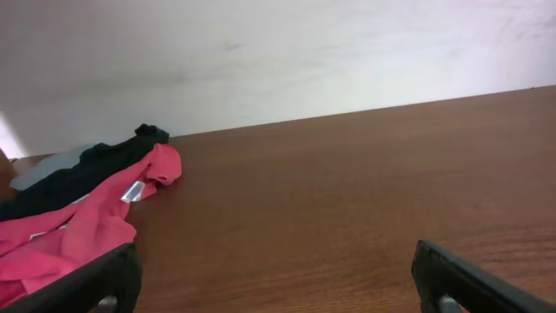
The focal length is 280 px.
How much do the fingers need to go left or right to get in line with the garment at (39, 259)?
Answer:
20.5cm left, more or less.
What's the horizontal offset of the dark cloth at (70, 183) from the tool tip in this view?
Answer:
Maybe 30.6cm left.
How far must the jaws travel forward to reach the level of the garment at (39, 259)?
Answer:
Around 10.5cm to go.
